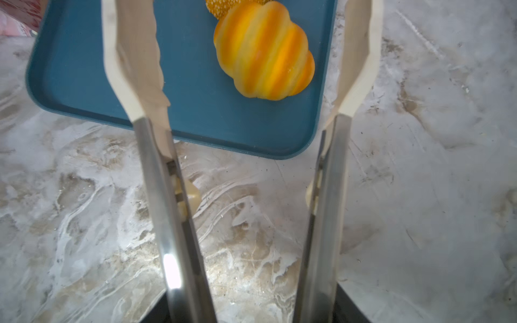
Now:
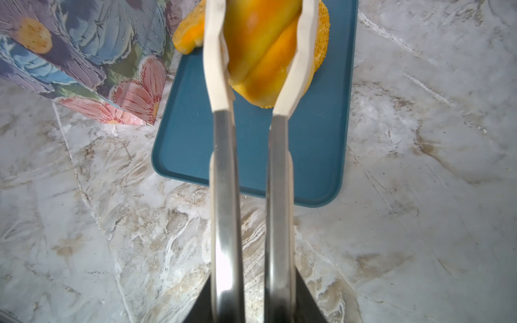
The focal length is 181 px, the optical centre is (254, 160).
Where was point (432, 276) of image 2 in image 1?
[399, 248]
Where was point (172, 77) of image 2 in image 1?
out of view
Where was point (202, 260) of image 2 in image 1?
[118, 245]
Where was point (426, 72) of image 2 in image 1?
[419, 13]
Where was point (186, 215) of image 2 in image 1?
[91, 182]
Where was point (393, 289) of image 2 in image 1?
[358, 265]
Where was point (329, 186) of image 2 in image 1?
[298, 146]
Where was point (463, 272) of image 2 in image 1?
[427, 242]
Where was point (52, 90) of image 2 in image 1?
out of view
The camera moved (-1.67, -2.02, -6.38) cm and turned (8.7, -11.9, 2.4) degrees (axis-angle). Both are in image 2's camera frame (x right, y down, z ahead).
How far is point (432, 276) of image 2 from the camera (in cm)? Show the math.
Match in image 1: (399, 248)
Lens distortion: small, but non-square pixels can throw off triangulation
Depth by eye ≈ 18.7 cm
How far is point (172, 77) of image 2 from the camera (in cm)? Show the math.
Match in image 1: out of view, so can't triangulate
Depth by eye ≈ 32.2 cm
